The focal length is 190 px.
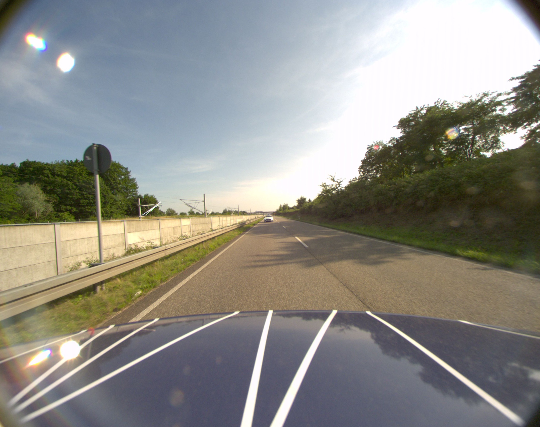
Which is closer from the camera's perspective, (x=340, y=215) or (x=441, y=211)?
(x=441, y=211)

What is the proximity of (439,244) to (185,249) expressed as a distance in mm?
11384

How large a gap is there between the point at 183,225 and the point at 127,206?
62710 mm

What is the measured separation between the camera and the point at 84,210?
55839mm

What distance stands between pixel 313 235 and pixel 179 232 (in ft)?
62.0

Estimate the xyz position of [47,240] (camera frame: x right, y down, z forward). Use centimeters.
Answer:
(-1215, 133, 1028)

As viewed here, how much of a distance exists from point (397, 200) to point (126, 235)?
23.8m

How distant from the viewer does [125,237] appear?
51.6 ft

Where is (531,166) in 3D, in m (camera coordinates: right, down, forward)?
(11.91, -2.25, 8.65)

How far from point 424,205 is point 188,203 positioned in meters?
35.4

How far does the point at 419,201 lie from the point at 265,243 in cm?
1281

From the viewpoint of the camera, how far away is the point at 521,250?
649 cm

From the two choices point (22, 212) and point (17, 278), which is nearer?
point (17, 278)

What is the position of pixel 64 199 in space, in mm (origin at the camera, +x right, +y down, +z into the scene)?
(-57628, -4601, 52977)

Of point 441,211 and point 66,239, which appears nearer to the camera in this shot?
point 66,239

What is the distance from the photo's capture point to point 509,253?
6.65 metres

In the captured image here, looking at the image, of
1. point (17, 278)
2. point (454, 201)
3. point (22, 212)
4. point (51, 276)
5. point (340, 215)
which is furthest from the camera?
point (22, 212)

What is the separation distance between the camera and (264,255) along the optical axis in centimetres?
781

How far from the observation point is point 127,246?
52.0 ft

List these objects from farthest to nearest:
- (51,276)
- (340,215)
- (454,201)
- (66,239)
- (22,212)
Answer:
(22,212) > (340,215) > (454,201) > (66,239) > (51,276)

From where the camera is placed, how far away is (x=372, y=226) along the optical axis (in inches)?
670

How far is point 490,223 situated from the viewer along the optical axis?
29.8 ft

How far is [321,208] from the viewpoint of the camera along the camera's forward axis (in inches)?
1461
